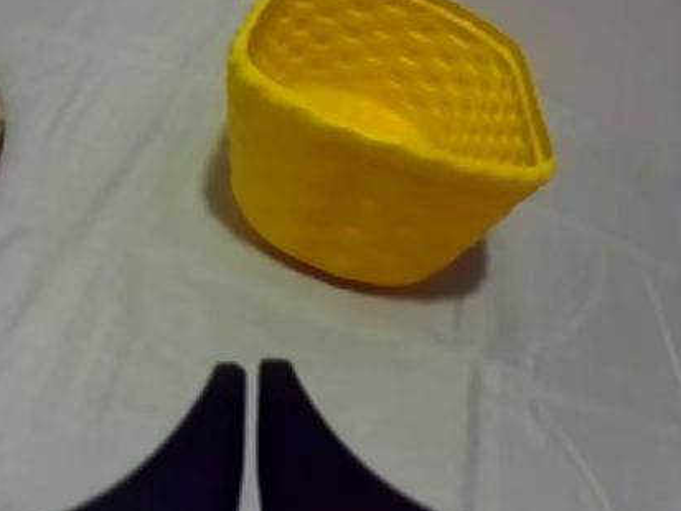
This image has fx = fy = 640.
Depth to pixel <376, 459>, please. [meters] Roughly 0.294 meters from the viewpoint.
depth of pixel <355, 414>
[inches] It's 12.1 inches away.
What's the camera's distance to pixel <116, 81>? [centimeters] Maybe 42.0 centimeters.
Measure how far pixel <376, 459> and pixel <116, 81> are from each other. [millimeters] roughly 308 millimeters
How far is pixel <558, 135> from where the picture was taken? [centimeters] The camera is 58.0 centimeters from pixel <558, 135>.
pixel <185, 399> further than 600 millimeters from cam No.
